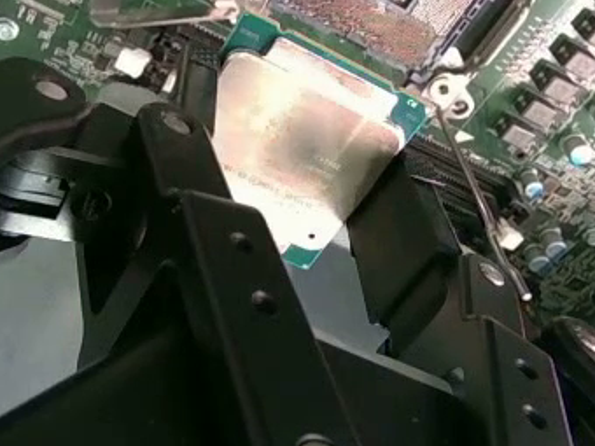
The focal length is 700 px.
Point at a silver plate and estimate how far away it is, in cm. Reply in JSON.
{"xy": [305, 140], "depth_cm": 15.2}
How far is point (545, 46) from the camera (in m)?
0.22
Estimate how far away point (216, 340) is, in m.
0.07
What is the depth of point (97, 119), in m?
0.12
